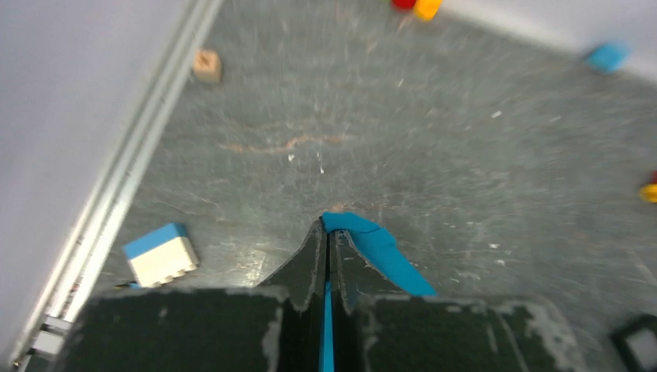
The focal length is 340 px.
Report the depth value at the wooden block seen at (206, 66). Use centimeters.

46.7 cm

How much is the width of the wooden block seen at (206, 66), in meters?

0.037 m

